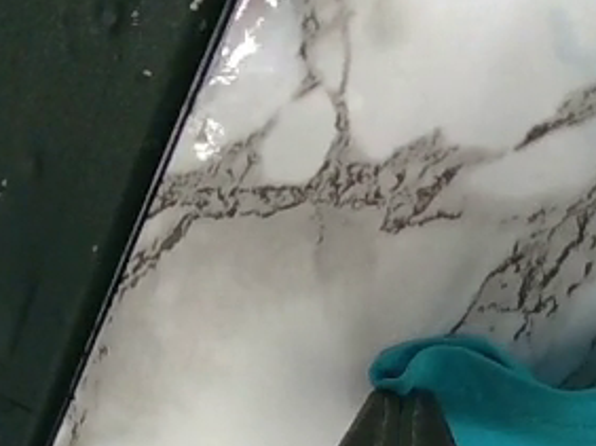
The z-distance from the camera to point [584, 341] is 13.6 centimetres.
The real-world distance between point [151, 225] and point [81, 53] is approximately 2.9 centimetres.
The distance from the camera to point [362, 316] is 14.5 centimetres.
Of point [451, 70] and point [208, 339], the more distant from the viewpoint is point [208, 339].
Point [241, 409] is at a depth of 15.8 centimetres.
From where the picture was taken, point [81, 53] is about 13.8 centimetres away.
Point [151, 225] appears at a camera distance of 14.7 centimetres.
A straight line from point [584, 341] to point [451, 70] would be 5.1 centimetres long.
